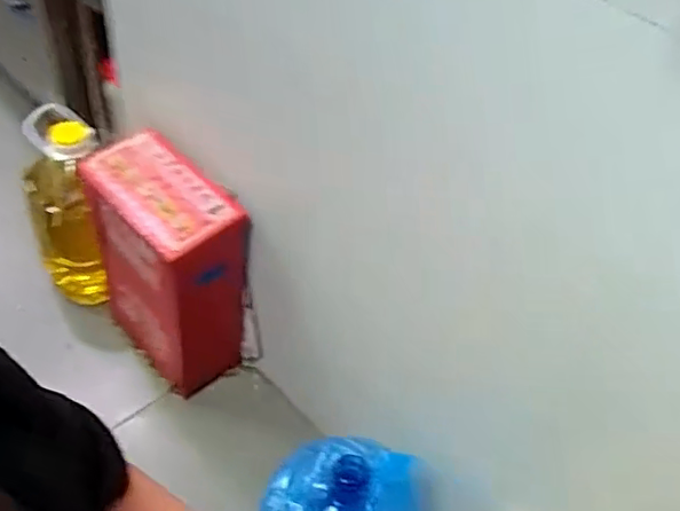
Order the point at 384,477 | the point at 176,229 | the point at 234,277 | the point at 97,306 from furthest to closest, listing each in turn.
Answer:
the point at 97,306
the point at 234,277
the point at 176,229
the point at 384,477

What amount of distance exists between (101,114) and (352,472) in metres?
1.355

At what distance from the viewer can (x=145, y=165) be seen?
1.472 metres

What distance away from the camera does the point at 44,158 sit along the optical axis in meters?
1.669

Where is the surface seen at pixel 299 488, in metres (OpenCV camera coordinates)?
(-0.069, 0.396, 1.150)

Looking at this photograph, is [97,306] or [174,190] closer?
[174,190]

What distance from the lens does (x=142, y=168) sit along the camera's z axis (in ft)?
4.839

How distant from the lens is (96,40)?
1749mm

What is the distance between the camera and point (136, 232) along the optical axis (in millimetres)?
1354

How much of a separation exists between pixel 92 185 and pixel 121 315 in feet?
1.316

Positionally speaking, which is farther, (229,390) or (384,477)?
(229,390)

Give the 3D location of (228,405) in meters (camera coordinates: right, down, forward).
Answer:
(-0.283, 0.379, 1.716)

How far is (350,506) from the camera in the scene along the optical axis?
1099 millimetres

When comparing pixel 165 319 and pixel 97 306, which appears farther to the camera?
pixel 97 306

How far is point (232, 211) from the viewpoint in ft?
4.437

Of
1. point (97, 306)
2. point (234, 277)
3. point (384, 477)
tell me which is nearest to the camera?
point (384, 477)

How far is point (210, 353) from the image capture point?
1702mm

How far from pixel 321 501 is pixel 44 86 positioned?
5.020 feet

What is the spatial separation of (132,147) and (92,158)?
0.088 m

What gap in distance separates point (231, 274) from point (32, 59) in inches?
37.89

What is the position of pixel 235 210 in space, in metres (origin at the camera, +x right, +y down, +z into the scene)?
(-0.210, -0.091, 1.356)

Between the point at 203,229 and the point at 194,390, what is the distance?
0.561 m

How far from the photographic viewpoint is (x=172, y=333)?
5.335ft
